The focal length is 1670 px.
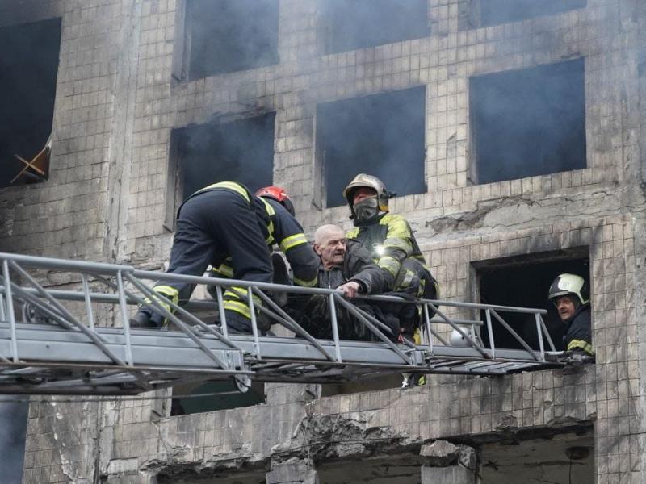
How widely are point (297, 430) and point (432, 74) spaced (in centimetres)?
359

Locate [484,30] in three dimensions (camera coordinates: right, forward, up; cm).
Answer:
(153, 1573, 200)

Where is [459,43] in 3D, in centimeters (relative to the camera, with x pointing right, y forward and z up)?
(129, 1580, 188)

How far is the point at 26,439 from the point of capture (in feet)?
55.0

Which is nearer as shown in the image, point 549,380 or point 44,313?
point 44,313

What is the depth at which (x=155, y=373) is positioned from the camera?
1082 cm

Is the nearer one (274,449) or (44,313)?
(44,313)

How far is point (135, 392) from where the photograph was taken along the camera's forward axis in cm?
1124

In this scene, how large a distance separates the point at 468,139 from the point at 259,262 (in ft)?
14.0

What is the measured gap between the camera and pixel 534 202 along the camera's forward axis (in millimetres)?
14962

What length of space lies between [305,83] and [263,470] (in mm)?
3826

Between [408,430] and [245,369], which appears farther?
[408,430]

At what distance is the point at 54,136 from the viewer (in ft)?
57.1

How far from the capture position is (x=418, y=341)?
1417 centimetres

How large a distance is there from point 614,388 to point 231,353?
4173 mm

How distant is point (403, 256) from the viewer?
13021 mm

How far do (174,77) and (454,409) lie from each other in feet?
16.0

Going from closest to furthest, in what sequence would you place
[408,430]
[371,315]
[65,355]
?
[65,355]
[371,315]
[408,430]

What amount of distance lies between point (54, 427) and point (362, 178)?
458 cm

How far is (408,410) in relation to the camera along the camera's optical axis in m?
14.9

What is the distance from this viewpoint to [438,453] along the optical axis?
47.8 ft

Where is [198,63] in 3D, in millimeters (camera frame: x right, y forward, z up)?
(-1322, 17693, 1896)

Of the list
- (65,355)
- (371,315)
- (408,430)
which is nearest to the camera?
(65,355)
